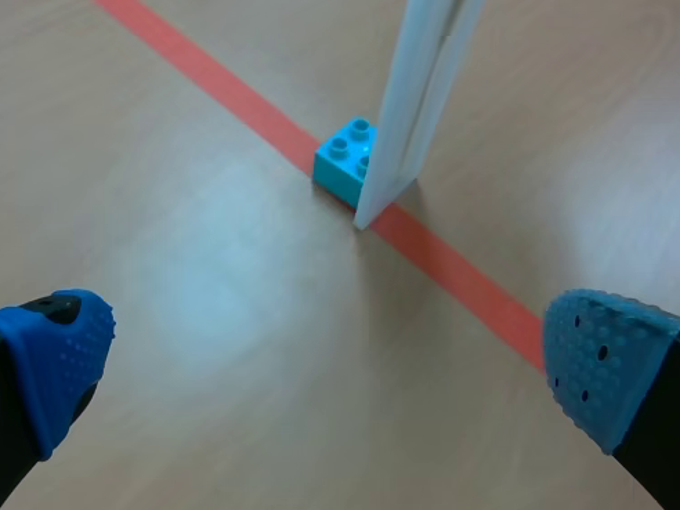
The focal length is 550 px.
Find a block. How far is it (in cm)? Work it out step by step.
Pixel: (346, 158)
Opposite edges: (333, 194), (351, 120)
Size in the image = √((351 − 333)² + (194 − 120)²) = 76 px
Actual size ≈ 3.4 cm
Depth = focal length × actual size ÷ size in the image = 550 × 3.4 ÷ 76 = 24.6 cm
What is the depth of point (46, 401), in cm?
9.0
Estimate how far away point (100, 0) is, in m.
0.300
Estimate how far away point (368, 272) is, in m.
0.238
